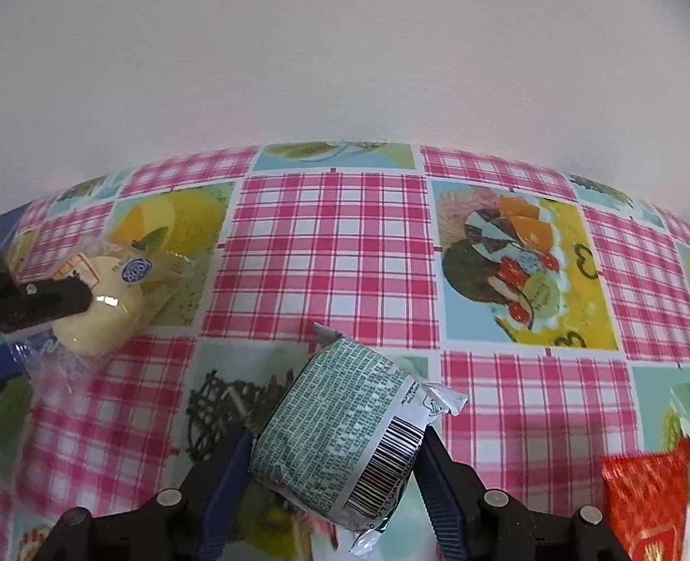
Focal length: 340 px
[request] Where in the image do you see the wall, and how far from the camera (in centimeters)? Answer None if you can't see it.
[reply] (322, 61), 21.2 cm
